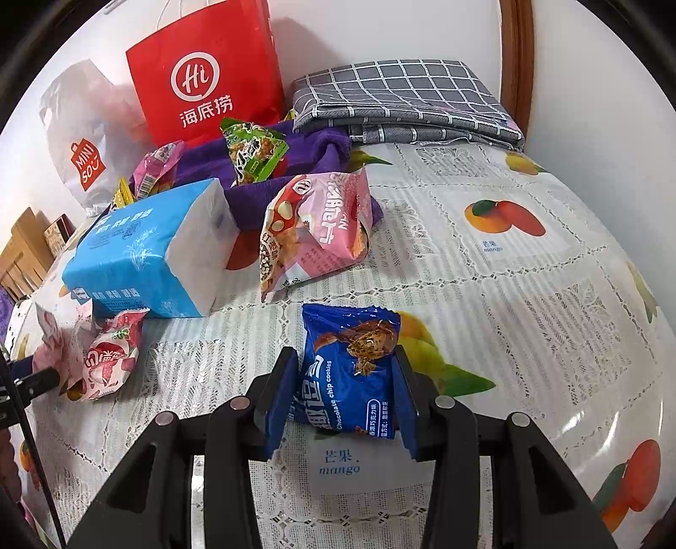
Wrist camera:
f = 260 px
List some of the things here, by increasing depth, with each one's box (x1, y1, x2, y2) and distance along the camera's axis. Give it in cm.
- blue tissue pack: [62, 178, 239, 318]; 11.5 cm
- pink candy wrapper: [260, 169, 372, 301]; 13.0 cm
- green snack packet: [220, 118, 289, 187]; 18.3 cm
- purple towel: [174, 121, 383, 231]; 22.4 cm
- pink candy wrapper: [134, 141, 186, 200]; 23.6 cm
- gray checkered folded cloth: [293, 59, 524, 150]; 28.5 cm

